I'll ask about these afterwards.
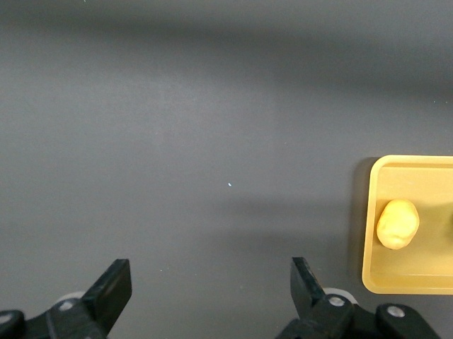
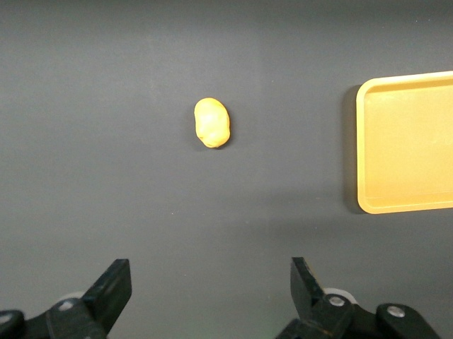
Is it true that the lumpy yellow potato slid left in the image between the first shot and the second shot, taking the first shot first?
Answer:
yes
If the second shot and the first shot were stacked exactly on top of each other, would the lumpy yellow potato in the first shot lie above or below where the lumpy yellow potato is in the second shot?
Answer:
below
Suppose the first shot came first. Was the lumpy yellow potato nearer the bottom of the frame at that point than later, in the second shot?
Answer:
yes
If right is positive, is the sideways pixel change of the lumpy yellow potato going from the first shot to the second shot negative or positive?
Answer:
negative
